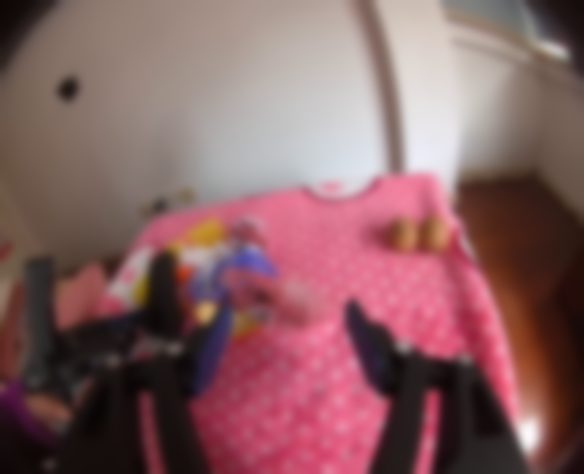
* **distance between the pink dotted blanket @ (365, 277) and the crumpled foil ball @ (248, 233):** 12 cm
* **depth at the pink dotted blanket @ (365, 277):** 20 cm
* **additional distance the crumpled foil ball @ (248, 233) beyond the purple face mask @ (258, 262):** 5 cm
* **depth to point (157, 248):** 33 cm
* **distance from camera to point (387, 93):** 66 cm
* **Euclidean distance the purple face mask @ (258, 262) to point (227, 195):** 95 cm
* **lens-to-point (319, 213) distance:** 28 cm
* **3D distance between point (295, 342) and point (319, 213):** 16 cm
